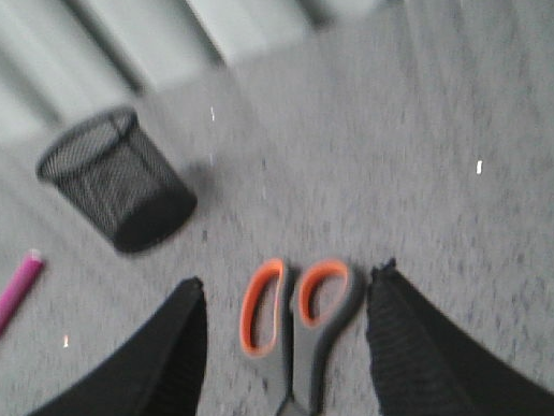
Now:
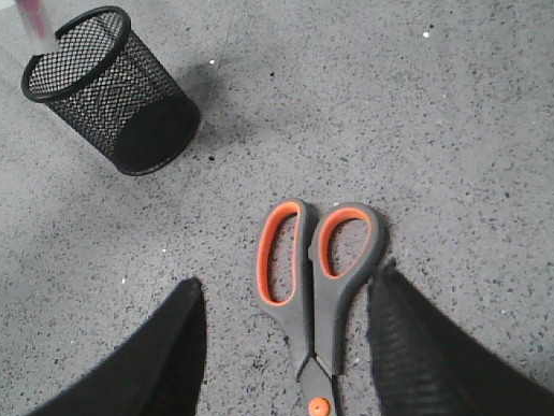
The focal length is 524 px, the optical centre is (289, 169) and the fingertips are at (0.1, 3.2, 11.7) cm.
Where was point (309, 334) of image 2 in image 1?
[288, 378]
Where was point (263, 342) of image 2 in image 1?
[244, 392]
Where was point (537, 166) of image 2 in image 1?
[499, 217]
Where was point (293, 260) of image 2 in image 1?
[275, 312]
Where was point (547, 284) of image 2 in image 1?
[513, 316]
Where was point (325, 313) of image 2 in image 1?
[304, 360]
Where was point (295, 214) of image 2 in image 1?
[278, 272]
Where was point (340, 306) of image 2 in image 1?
[319, 352]
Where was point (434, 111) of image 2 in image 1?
[406, 180]
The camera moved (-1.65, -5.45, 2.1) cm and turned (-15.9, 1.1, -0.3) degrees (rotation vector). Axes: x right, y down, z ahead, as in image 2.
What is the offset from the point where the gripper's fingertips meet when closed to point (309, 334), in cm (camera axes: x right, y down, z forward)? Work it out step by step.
Same point in image 1: (288, 378)
Lens distortion: small
Corrected for the turn = (288, 378) rotated by (15.9, -1.1, 0.3) degrees = (278, 223)
Disparity in y = 223 - 334 = -111 px
Pixels from centre = 223 - 169 = 54 px
Depth = (focal length * move down - pixels from centre * move ahead) / disparity = (524 * (-5.45) - 54 * 2.1) / (-111) = (-2855.8 - 113.4) / (-111) = -2969.2 / (-111) = 26.7 cm
Right of the camera = (x - centre x) * depth / focal length = (309 - 289) * 26.7 / 524 = 1.0 cm
Down from the camera = (y - centre y) * depth / focal length = (334 - 169) * 26.7 / 524 = 8.4 cm
From the fingertips = (right, down, depth) - fingertips = (1.0, 8.4, 26.7) - (0.1, 3.2, 11.7) = (0.9, 5.2, 15.0) cm
Would the fingertips close on that exact spot? no
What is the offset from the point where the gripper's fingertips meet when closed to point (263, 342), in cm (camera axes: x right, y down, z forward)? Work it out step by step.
Same point in image 1: (244, 392)
Lens distortion: small
Corrected for the turn = (244, 392) rotated by (15.9, -1.1, 0.3) degrees = (237, 235)
Disparity in y = 235 - 342 = -107 px
Pixels from centre = 235 - 169 = 66 px
Depth = (focal length * move down - pixels from centre * move ahead) / disparity = (524 * (-5.45) - 66 * 2.1) / (-107) = (-2855.8 - 138.6) / (-107) = -2994.4 / (-107) = 28.0 cm
Right of the camera = (x - centre x) * depth / focal length = (263 - 289) * 28.0 / 524 = -1.4 cm
Down from the camera = (y - centre y) * depth / focal length = (342 - 169) * 28.0 / 524 = 9.2 cm
From the fingertips = (right, down, depth) - fingertips = (-1.4, 9.2, 28.0) - (0.1, 3.2, 11.7) = (-1.5, 6.0, 16.3) cm
Would the fingertips close on that exact spot? no
